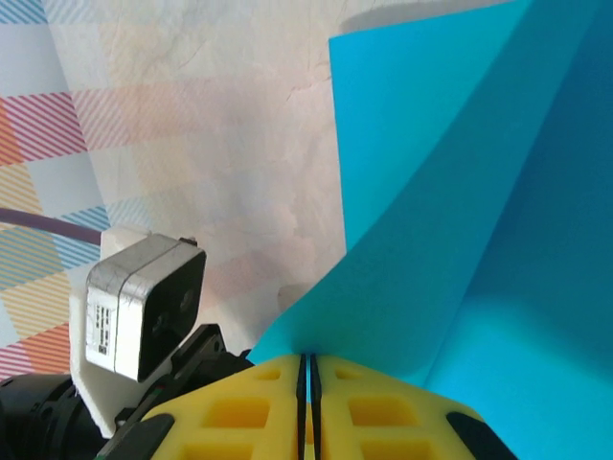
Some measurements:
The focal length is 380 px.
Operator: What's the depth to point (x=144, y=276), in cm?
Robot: Depth: 12.4cm.
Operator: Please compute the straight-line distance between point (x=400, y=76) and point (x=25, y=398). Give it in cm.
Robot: Approximately 22.3cm.
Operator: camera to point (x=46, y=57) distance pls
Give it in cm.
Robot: Point (x=46, y=57) sits about 51.0cm away.
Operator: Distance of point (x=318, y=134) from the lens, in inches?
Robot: Estimated at 5.0in.
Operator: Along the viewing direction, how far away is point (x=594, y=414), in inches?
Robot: About 3.2in.
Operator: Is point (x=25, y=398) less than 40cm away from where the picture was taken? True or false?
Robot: true
